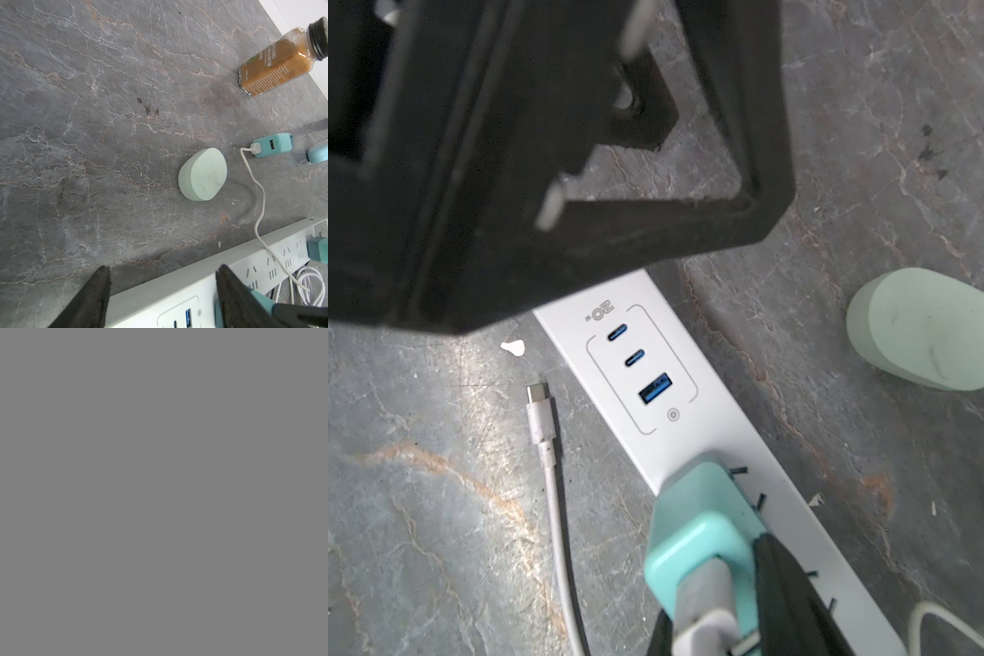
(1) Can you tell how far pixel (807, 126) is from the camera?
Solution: 18.0 cm
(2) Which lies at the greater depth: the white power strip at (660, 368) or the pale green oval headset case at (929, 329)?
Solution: the pale green oval headset case
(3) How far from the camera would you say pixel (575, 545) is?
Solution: 16.9 cm
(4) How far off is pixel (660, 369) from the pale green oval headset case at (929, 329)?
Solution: 12.9 cm
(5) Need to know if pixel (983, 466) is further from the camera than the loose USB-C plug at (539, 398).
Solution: yes
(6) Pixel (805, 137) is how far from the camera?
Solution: 18.0 cm
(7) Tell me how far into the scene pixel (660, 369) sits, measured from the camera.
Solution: 14.5 cm
